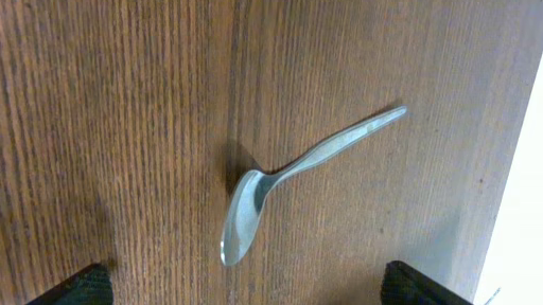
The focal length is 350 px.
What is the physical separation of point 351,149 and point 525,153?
1.091 ft

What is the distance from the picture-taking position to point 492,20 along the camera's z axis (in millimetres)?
261

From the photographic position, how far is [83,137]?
0.09 m

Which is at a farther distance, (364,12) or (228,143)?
(364,12)

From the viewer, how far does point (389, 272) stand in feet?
0.31

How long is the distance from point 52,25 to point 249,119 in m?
0.07

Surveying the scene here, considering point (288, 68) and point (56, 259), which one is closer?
point (56, 259)

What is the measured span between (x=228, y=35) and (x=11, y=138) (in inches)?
2.63

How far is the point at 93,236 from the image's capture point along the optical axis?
93 millimetres

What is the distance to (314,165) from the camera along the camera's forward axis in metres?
0.15

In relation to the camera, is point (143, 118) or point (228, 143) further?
point (228, 143)

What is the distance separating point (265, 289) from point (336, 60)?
105 mm

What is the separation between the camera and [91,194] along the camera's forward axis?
0.09 meters

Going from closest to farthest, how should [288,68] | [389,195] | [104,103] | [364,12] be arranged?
[104,103], [288,68], [364,12], [389,195]

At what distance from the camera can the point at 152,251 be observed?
0.353ft

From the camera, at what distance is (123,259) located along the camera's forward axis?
102mm

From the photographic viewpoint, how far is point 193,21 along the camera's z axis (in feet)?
0.33

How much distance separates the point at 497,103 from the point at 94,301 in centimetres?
34.8

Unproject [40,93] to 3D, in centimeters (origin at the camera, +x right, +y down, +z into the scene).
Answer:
(-5.4, -1.4, 7.7)

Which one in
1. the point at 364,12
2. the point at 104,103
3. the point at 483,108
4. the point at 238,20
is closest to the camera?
the point at 104,103

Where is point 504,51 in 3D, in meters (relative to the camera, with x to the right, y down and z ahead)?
(0.190, -0.083, 0.293)

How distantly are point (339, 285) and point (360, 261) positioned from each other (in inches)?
0.80

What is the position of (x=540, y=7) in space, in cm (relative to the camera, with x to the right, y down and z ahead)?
(24.4, -13.2, 33.1)
